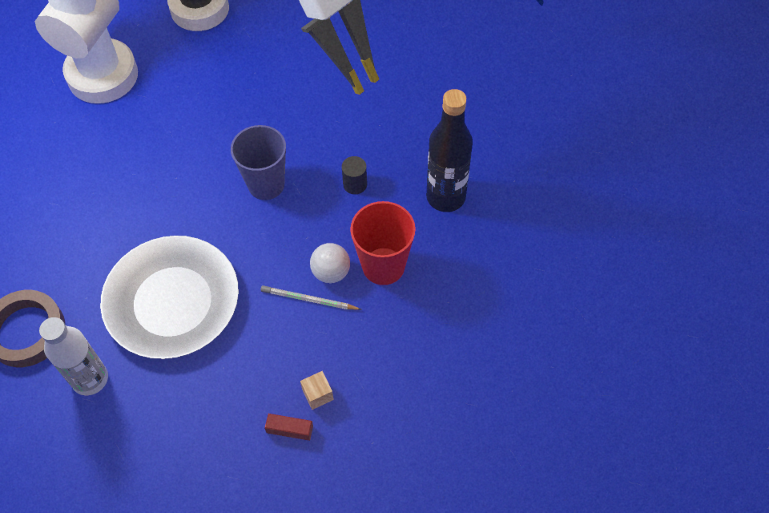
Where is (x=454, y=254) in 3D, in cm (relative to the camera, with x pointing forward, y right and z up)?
(137.0, 10.2, 0.3)

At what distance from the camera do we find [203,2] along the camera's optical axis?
61.23 inches

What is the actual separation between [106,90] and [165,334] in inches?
16.95

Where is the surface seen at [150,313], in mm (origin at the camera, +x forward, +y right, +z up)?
(1323, -329, -80)

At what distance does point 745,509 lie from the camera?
118.8 cm

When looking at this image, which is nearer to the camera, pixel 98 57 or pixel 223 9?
pixel 98 57

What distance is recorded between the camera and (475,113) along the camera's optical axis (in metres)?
1.49

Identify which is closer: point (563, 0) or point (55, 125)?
point (55, 125)

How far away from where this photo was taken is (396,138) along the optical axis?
1471 mm

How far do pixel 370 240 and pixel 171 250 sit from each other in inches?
11.33

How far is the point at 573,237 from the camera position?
138.2 cm

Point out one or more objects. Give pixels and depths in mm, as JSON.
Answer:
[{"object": "block", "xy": [316, 389], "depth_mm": 1236}, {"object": "cup", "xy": [383, 238], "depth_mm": 1352}]

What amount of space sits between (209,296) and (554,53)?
27.24 inches

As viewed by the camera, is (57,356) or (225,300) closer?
(57,356)

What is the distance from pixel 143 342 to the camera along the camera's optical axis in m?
1.29

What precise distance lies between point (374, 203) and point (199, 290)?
281 mm

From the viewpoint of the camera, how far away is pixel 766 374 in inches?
50.21

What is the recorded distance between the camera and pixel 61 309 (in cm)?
133.2
